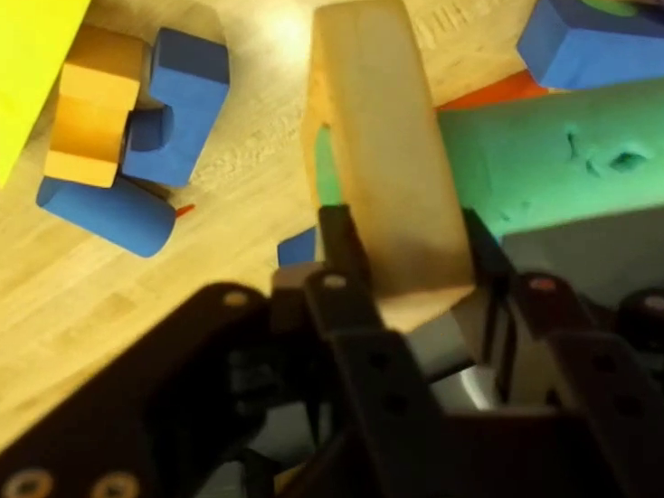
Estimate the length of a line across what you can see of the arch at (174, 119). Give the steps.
True size ~ 8.2 cm
Endpoints: (156, 182), (199, 38)
Apparent size = sqrt((199 - 156)**2 + (182 - 38)**2) = 150 px
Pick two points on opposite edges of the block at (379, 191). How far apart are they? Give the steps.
True size ~ 8.8 cm
Endpoints: (339, 3), (410, 331)
Apparent size = sqrt((410 - 339)**2 + (331 - 3)**2) = 336 px
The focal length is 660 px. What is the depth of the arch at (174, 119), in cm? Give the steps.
Depth = focal length * true size / apparent size = 660 * 8.2 / 150 = 36.1 cm
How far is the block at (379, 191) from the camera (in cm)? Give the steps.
Depth = focal length * true size / apparent size = 660 * 8.8 / 336 = 17.3 cm
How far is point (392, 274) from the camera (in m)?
0.152
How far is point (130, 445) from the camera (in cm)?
8.6
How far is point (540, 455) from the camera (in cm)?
8.7
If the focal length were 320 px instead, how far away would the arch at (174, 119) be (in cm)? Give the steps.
Depth = focal length * true size / apparent size = 320 * 8.2 / 150 = 17.5 cm
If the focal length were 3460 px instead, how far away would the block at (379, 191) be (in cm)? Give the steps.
Depth = focal length * true size / apparent size = 3460 * 8.8 / 336 = 90.6 cm
